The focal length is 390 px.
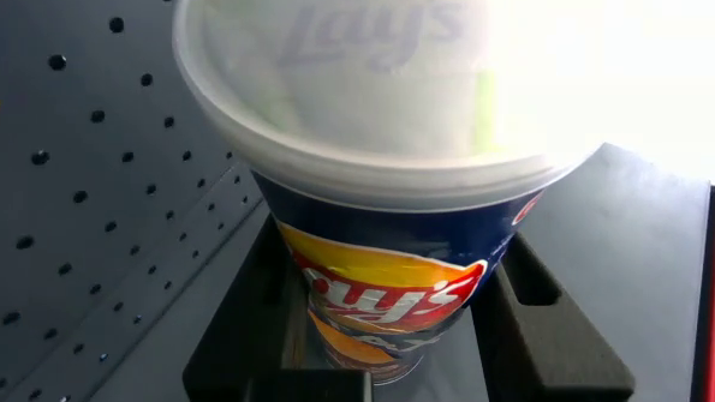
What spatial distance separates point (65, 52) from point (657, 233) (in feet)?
1.174

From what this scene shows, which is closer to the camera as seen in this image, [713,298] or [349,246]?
[349,246]

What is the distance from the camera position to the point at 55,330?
19.0cm

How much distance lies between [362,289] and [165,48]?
17.0cm

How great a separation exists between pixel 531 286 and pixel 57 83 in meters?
0.177

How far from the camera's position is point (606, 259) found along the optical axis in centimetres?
26.7

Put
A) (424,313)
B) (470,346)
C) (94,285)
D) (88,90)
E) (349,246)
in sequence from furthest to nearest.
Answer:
(470,346), (94,285), (88,90), (424,313), (349,246)

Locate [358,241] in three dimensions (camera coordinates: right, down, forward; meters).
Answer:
(0.000, 0.006, 0.057)

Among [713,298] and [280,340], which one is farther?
[713,298]

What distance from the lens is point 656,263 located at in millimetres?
265

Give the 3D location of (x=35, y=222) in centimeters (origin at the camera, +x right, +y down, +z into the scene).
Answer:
(-13.4, 0.9, 16.1)

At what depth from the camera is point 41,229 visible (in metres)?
0.164

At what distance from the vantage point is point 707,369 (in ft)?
0.740

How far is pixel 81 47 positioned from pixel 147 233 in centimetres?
10.2

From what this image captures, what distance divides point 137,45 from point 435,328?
171 mm

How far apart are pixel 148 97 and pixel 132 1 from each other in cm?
4.2

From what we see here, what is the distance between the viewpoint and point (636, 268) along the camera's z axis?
263mm

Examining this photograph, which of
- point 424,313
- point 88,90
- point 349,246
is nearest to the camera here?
point 349,246

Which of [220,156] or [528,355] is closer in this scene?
[528,355]

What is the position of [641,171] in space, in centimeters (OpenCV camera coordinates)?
(22.5, -2.4, 31.2)

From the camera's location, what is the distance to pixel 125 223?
201 mm

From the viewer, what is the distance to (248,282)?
0.267ft

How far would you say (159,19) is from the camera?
176 millimetres
